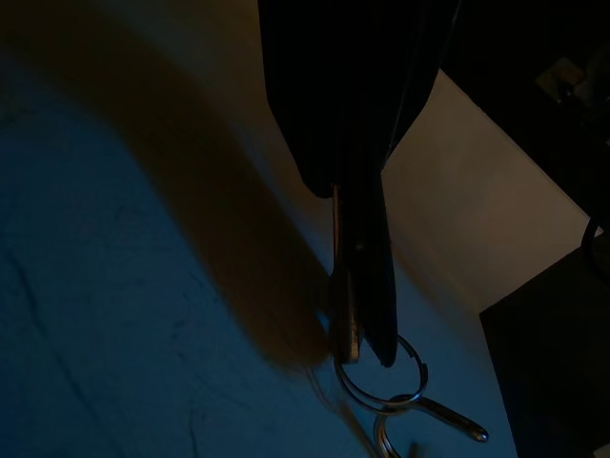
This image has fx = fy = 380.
**Question:** Need depth of pixel (361, 324) from the camera. In mm, please. Roughly is fine.
**Answer:** 79 millimeters.

